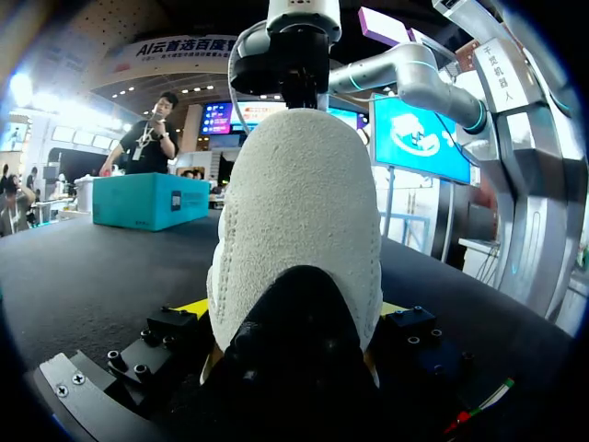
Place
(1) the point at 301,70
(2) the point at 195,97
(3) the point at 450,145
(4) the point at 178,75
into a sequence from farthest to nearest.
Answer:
(2) the point at 195,97 > (4) the point at 178,75 > (3) the point at 450,145 > (1) the point at 301,70

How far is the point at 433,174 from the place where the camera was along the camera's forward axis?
1.335 meters

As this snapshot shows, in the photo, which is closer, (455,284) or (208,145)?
(455,284)

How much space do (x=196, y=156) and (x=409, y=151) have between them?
6075 mm

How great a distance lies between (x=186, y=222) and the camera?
0.538 metres

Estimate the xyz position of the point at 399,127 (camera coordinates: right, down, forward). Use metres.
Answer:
(0.901, -0.823, 1.314)

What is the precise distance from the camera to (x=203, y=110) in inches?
232.76

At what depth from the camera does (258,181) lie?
0.060 m

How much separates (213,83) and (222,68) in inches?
38.29

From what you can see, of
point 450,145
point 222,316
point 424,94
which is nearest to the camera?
point 222,316

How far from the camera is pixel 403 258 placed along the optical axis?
1.147 ft

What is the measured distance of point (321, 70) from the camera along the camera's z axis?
0.153 metres

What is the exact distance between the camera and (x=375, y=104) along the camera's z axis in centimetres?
131.8

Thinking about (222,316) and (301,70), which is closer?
(222,316)

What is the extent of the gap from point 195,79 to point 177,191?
7.408 meters

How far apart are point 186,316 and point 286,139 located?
0.262 ft

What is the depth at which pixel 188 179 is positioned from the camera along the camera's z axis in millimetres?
535

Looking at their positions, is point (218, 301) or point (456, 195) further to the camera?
point (456, 195)

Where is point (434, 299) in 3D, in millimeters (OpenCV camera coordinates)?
(169, 89, 175)

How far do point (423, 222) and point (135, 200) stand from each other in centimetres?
278.7

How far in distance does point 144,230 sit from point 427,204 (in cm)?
366.8

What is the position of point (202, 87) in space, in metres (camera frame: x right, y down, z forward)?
(-3.372, -5.133, 5.371)

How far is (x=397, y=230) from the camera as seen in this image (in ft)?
9.998
